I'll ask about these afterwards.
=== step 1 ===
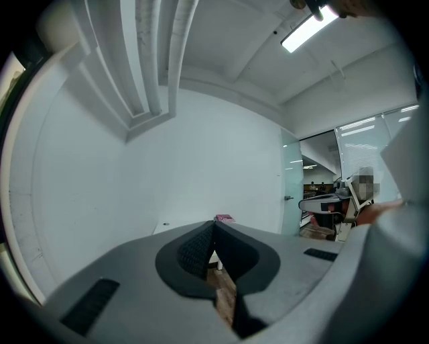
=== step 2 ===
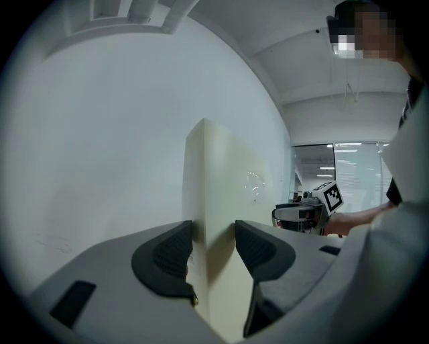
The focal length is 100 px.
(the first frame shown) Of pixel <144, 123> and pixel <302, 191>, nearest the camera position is pixel <144, 123>.
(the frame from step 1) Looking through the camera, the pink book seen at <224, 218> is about 1080 millimetres away.
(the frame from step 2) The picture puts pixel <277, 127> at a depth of 1277 millimetres.
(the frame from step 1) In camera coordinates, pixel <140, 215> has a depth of 939 millimetres.
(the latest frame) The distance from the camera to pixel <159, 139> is 337 millimetres.
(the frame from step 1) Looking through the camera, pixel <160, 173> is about 1063 millimetres away.
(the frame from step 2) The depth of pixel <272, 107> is 1168 millimetres.
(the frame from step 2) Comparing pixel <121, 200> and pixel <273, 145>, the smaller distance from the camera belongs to pixel <121, 200>.
